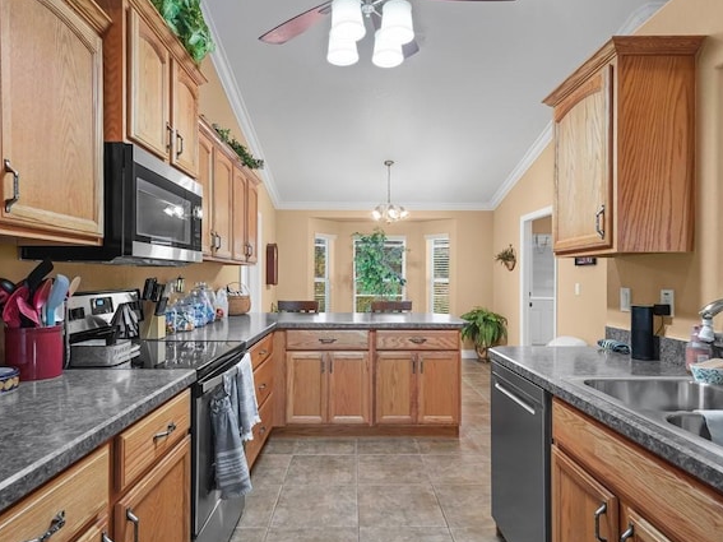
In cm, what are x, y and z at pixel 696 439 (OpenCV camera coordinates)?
(74, 37, 95)

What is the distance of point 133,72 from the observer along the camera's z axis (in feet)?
5.08

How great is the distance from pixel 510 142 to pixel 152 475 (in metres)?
4.77

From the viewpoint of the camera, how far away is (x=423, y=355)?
323cm

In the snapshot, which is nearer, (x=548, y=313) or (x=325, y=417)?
(x=325, y=417)

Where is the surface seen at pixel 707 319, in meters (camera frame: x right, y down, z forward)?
(1.21, 0.17, 1.49)

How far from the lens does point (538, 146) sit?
4824 millimetres

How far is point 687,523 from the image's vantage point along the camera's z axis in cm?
91

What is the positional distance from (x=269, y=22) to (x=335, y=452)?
3.25 m

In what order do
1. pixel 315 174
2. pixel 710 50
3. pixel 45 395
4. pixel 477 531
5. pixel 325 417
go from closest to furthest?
pixel 45 395, pixel 710 50, pixel 477 531, pixel 325 417, pixel 315 174

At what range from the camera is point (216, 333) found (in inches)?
102

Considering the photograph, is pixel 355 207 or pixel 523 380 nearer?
pixel 523 380

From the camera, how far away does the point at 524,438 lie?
5.50 feet

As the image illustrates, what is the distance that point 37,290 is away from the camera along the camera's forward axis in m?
1.37

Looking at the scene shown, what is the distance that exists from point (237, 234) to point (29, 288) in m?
1.95

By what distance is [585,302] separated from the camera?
13.7 feet

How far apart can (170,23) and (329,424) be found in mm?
2697

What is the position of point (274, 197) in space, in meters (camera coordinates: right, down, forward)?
(-1.28, -1.09, 6.24)

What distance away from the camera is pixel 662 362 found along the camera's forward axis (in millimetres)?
1842

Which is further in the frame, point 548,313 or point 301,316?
point 548,313

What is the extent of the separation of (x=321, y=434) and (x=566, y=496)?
2215 millimetres

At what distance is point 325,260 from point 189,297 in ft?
14.1

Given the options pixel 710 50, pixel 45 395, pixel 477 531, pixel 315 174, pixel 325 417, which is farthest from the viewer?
pixel 315 174
